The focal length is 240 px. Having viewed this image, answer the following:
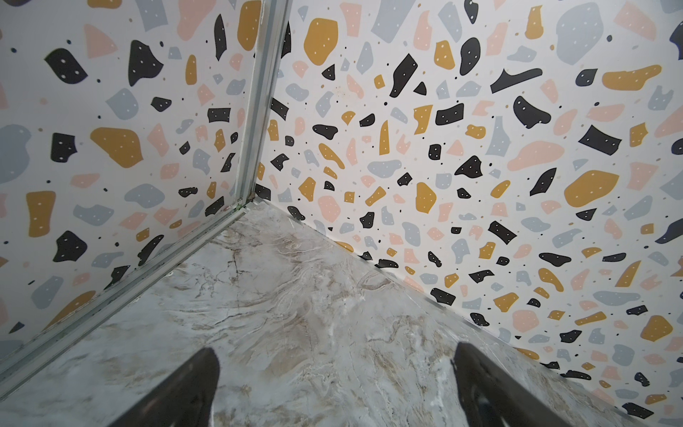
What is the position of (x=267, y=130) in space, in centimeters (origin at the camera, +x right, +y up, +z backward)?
(-14.9, 18.8, -51.0)

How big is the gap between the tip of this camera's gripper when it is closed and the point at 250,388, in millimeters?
275

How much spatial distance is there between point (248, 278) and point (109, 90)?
28.4 centimetres

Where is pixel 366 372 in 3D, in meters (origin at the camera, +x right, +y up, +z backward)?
(0.045, -0.215, -0.374)

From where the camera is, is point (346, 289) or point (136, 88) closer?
point (136, 88)

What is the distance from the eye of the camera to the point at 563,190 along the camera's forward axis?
407mm

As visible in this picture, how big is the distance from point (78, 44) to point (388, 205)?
18.34 inches

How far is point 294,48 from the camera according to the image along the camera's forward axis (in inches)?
16.55

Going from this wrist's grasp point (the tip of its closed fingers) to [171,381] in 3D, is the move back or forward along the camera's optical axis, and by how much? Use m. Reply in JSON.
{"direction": "back", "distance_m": 0.019}

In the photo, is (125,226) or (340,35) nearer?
(125,226)

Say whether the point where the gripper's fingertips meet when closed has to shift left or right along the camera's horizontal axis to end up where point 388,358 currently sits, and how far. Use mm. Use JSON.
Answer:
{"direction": "right", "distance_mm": 87}

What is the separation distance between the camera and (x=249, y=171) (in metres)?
0.535

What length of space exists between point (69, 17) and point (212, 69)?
162mm

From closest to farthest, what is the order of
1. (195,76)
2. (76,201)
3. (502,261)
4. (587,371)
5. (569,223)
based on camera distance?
(76,201) < (195,76) < (569,223) < (502,261) < (587,371)

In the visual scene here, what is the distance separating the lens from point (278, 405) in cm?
30.2

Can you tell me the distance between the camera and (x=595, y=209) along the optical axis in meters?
0.405

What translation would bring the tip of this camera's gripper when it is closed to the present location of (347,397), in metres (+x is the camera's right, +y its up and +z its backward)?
(0.015, -0.177, -0.244)

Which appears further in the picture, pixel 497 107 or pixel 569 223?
pixel 569 223

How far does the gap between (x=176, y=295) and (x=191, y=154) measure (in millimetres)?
210

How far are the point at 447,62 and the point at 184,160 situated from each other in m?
0.440

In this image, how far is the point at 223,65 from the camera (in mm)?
367

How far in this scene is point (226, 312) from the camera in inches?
14.06

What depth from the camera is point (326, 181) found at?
52.7 centimetres

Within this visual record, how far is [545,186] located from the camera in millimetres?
411

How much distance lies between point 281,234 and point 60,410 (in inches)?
13.86

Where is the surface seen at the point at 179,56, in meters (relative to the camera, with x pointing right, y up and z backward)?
(-0.199, 0.199, -0.302)

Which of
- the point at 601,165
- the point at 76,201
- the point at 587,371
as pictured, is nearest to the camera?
the point at 76,201
